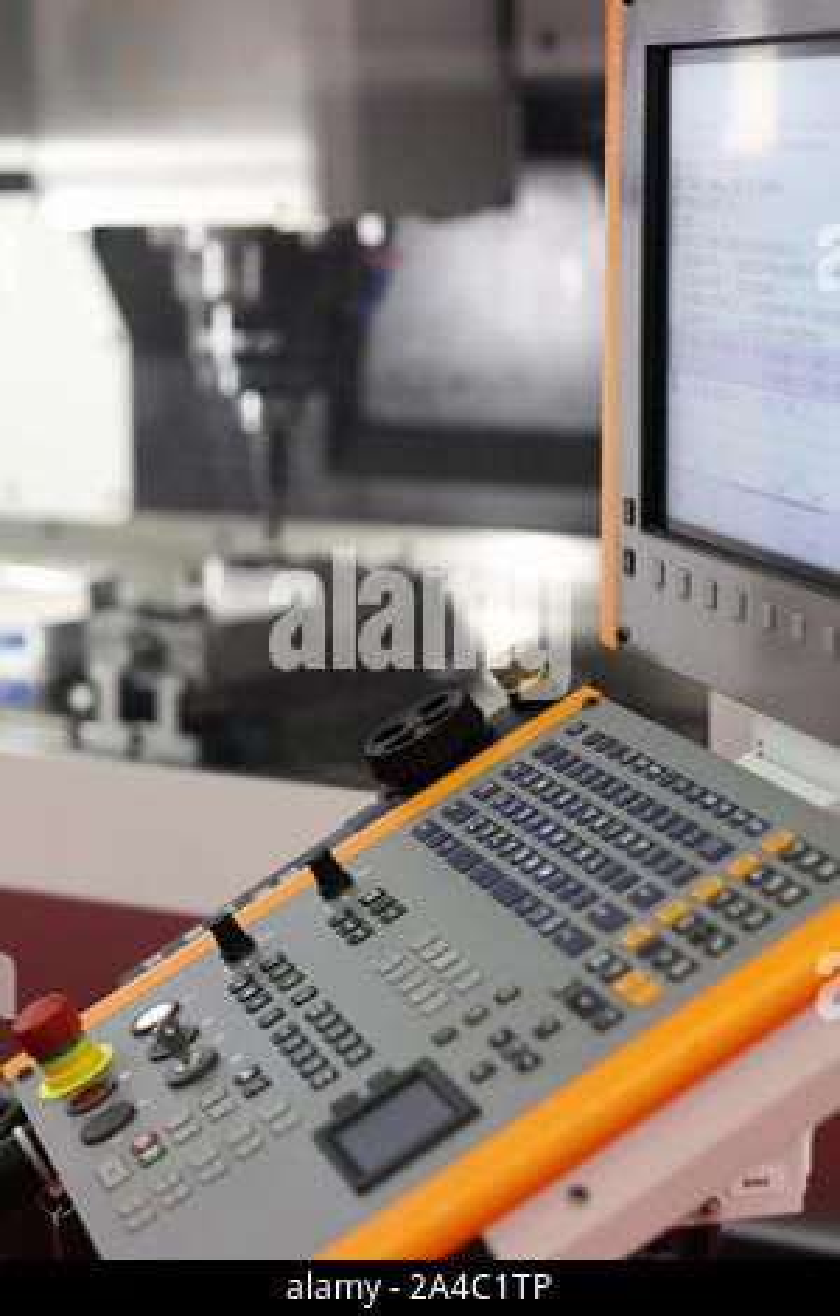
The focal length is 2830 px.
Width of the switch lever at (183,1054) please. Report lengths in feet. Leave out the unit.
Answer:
0.1
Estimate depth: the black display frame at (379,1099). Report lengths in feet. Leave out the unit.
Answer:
4.9
